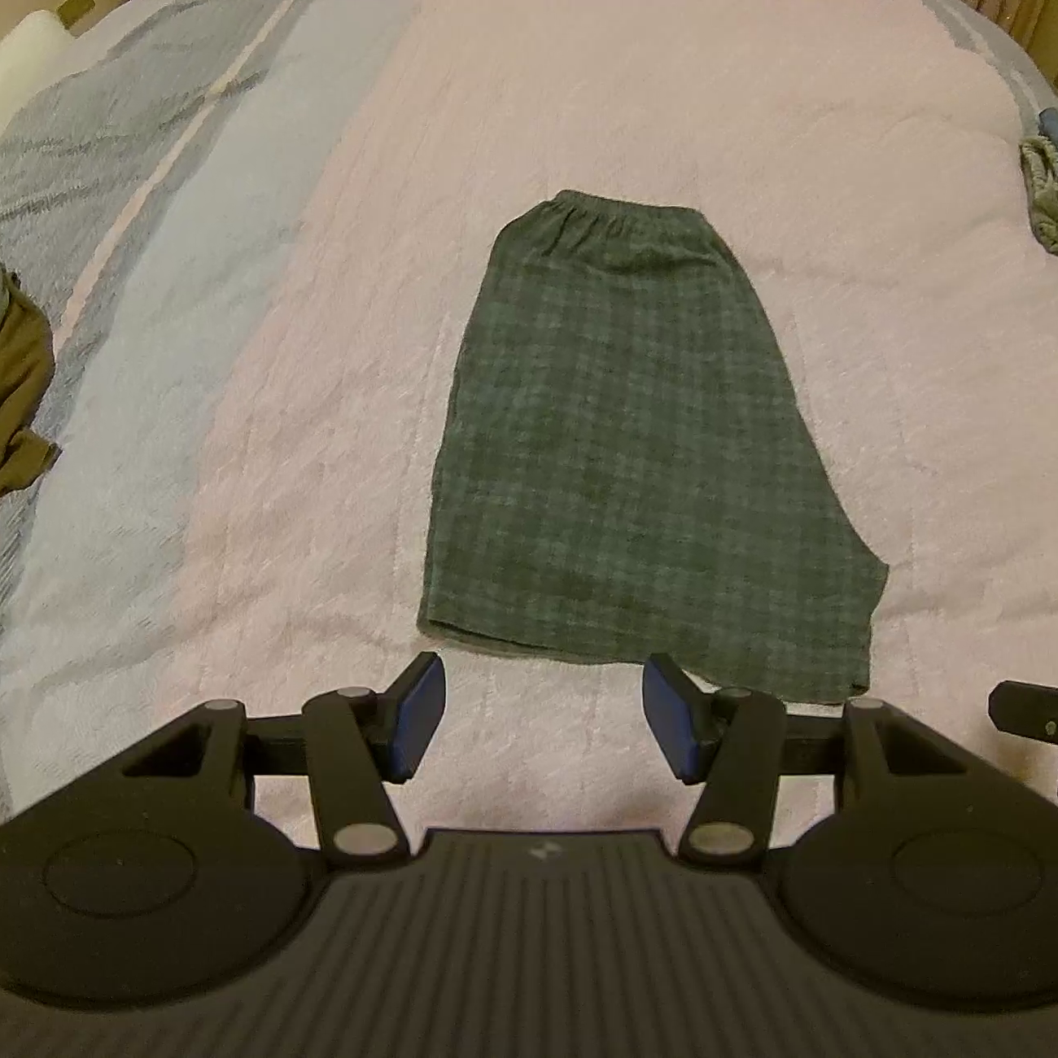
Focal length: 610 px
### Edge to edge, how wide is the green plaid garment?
Roughly 0.253 m

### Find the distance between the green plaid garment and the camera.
Roughly 0.369 m

